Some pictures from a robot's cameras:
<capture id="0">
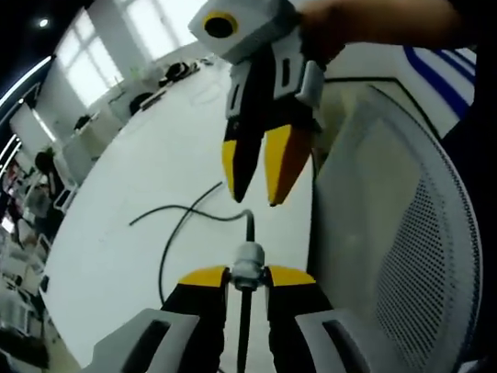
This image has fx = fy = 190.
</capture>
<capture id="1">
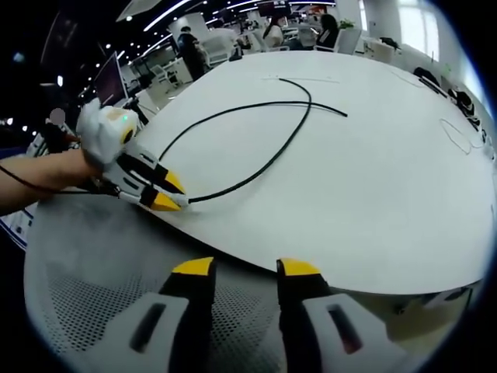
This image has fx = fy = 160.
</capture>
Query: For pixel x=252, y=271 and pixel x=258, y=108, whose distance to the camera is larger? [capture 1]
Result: The farther one is pixel x=258, y=108.
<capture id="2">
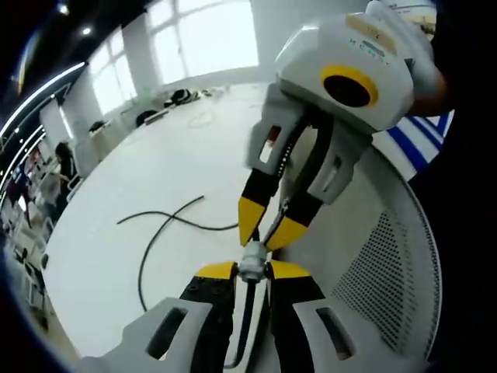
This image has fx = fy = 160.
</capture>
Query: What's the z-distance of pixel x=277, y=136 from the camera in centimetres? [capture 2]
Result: It's 10.5 centimeters away.
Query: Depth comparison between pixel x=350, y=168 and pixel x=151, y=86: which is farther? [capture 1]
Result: Pixel x=151, y=86 is farther.
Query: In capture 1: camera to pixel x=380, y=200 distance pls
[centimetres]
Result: 18.7 centimeters.
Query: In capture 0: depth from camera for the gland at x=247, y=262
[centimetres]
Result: It's about 11.3 centimeters away.
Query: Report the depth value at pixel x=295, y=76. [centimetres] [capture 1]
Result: I'd estimate 47.4 centimeters.
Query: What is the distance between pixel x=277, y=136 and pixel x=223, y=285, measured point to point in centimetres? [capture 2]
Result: That's roughly 9.6 centimeters.
